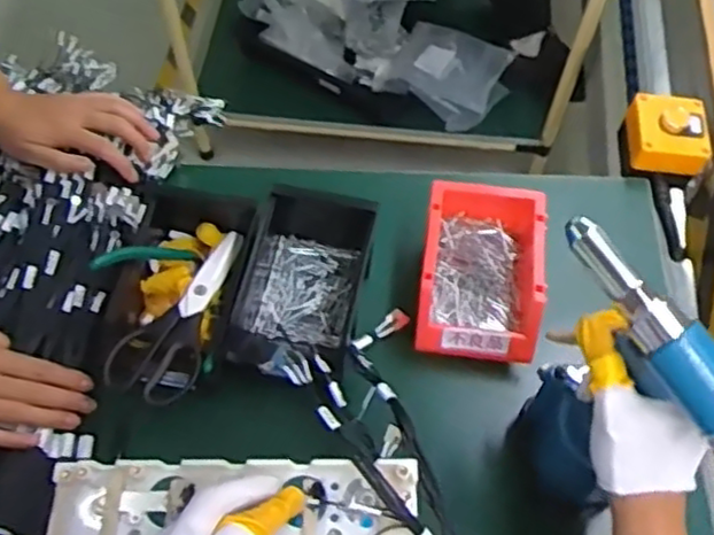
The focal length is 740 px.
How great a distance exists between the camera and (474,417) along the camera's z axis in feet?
2.287

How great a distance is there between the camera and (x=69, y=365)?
2.239 ft

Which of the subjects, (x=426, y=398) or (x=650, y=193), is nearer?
(x=426, y=398)

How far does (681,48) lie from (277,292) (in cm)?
67.2

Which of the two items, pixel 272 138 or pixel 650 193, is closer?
pixel 650 193

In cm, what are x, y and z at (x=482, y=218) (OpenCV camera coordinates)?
(12.7, -4.9, 75.4)

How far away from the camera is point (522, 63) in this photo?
5.697ft

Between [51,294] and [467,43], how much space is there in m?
1.285

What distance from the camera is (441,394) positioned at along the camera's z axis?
70.4cm

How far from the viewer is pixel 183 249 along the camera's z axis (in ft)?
2.384

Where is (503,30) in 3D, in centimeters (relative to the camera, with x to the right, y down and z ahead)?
(36.7, -59.5, 187.0)

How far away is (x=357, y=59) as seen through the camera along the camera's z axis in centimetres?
175.4

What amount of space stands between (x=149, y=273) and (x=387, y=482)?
0.349 meters

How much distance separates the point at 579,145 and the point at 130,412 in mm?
1274

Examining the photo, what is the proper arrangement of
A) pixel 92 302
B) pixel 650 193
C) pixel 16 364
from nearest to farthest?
1. pixel 16 364
2. pixel 92 302
3. pixel 650 193

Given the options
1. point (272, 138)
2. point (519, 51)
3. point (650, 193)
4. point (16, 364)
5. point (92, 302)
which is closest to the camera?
point (16, 364)

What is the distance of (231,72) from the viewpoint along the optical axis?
6.422 feet

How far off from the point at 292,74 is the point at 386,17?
39.2 centimetres

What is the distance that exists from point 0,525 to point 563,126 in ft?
4.558

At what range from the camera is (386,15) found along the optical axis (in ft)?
5.467

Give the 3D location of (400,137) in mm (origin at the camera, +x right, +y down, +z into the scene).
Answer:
(108, -326, 1861)

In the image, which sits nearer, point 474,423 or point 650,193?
point 474,423

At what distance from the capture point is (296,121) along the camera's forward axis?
80.59 inches
